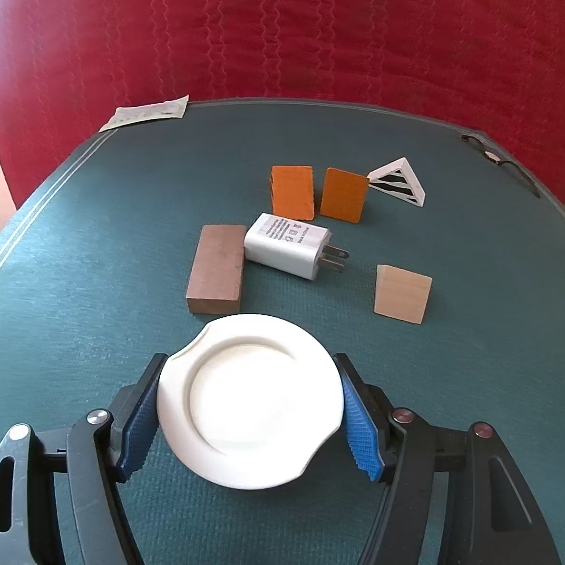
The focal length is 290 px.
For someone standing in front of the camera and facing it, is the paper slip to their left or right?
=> right
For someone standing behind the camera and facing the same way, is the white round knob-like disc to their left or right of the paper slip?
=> right
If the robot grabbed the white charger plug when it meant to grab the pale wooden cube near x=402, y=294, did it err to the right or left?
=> left
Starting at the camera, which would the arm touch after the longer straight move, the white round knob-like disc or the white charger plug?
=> the white charger plug
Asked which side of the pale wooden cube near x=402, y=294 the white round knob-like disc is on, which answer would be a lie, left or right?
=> right
